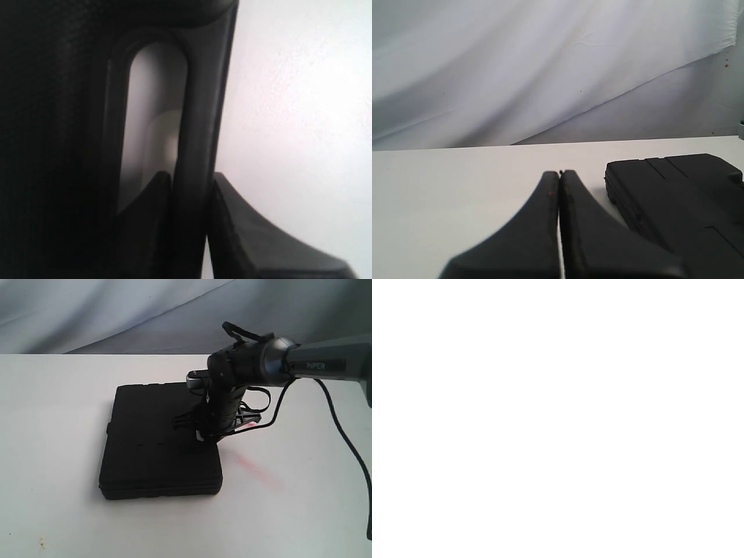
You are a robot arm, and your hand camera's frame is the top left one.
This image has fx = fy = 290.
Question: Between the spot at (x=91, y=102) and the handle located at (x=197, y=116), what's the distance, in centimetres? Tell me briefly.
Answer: The 3D distance between the spot at (x=91, y=102) and the handle located at (x=197, y=116) comes to 4.3 centimetres.

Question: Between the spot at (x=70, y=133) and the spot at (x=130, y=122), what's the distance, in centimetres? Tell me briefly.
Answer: The 3D distance between the spot at (x=70, y=133) and the spot at (x=130, y=122) comes to 3.2 centimetres.

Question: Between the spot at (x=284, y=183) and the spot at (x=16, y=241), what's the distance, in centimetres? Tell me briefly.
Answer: The 3D distance between the spot at (x=284, y=183) and the spot at (x=16, y=241) comes to 11.6 centimetres.

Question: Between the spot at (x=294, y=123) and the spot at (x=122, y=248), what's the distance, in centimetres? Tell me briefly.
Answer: The 3D distance between the spot at (x=294, y=123) and the spot at (x=122, y=248) comes to 10.0 centimetres.

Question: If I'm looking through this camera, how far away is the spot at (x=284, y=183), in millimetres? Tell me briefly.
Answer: Seen from the camera, the spot at (x=284, y=183) lies at a depth of 137 millimetres.

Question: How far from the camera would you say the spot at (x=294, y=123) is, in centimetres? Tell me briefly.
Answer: The spot at (x=294, y=123) appears at a camera distance of 13.4 centimetres.

